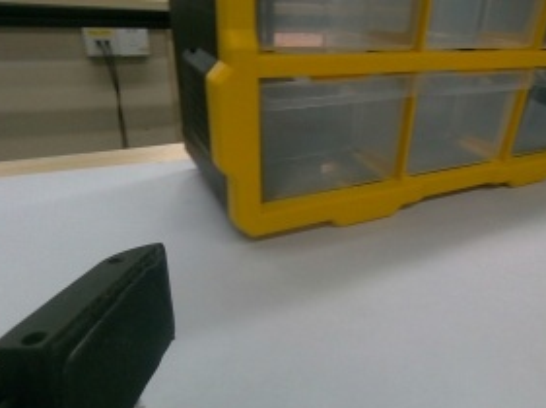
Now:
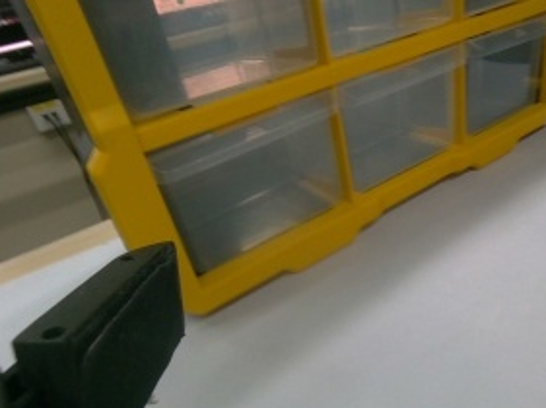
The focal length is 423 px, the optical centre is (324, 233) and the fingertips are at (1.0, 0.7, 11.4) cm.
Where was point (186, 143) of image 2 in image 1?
[291, 82]
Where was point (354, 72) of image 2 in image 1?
[439, 66]
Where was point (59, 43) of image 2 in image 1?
out of view
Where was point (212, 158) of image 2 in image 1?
[308, 101]
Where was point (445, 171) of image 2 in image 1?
[484, 180]
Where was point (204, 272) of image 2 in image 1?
[268, 201]
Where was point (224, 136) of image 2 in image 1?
[320, 86]
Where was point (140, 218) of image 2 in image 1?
[237, 134]
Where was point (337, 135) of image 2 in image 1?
[407, 116]
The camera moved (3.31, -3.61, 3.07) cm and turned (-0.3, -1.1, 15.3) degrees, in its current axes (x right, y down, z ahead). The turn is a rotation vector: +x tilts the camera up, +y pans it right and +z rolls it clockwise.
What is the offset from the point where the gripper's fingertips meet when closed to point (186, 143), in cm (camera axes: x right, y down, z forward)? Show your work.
In image 1: (291, 82)
Lens distortion: small
Corrected for the turn = (291, 82) rotated by (0.3, 1.1, -15.3) degrees = (260, 93)
Disparity in x = 260 − 186 = 74 px
Pixels from centre = 260 − 324 = -64 px
Depth = (focal length × move right − pixels from centre × move ahead) / disparity = (423 × 3.31 − (-64) × 3.07) / 74 = (1400.13 − (-196.48)) / 74 = 1596.61 / 74 = 21.6 cm
Right of the camera = (x − centre x) × depth / focal length = (186 − 324) × 21.6 / 423 = -7.0 cm
Down from the camera = (y − centre y) × depth / focal length = (143 − 233) × 21.6 / 423 = -4.6 cm
Offset = (right, down, depth) − fingertips = (-7.0, -4.6, 21.6) − (1.0, 0.7, 11.4) = (-8.0, -5.3, 10.2) cm
Between the fingers? no
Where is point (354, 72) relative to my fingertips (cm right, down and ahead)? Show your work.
In image 1: (439, 66)
Lens distortion: small
Corrected for the turn = (439, 66) rotated by (0.3, 1.1, -15.3) degrees = (399, 37)
Disparity in x = 399 − 354 = 45 px
Pixels from centre = 399 − 324 = 75 px
Depth = (focal length × move right − pixels from centre × move ahead) / disparity = (423 × 3.31 − 75 × 3.07) / 45 = (1400.13 − 230.25) / 45 = 1169.88 / 45 = 26.0 cm
Right of the camera = (x − centre x) × depth / focal length = (354 − 324) × 26.0 / 423 = 1.8 cm
Down from the camera = (y − centre y) × depth / focal length = (72 − 233) × 26.0 / 423 = -9.9 cm
Offset = (right, down, depth) − fingertips = (1.8, -9.9, 26.0) − (1.0, 0.7, 11.4) = (0.8, -10.6, 14.6) cm
Between the fingers? no
